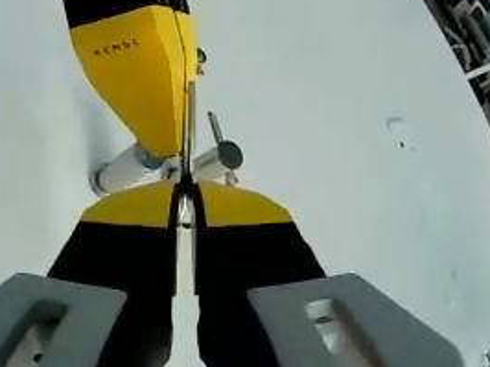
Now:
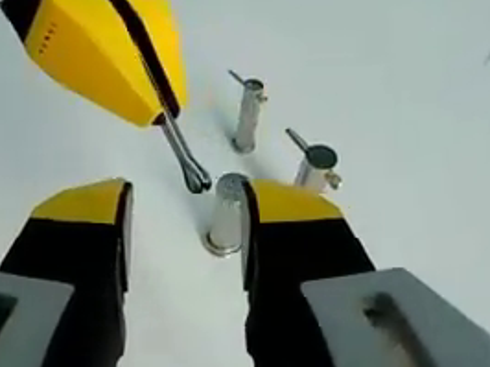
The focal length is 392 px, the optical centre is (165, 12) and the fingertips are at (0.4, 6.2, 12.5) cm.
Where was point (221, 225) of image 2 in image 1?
[115, 170]
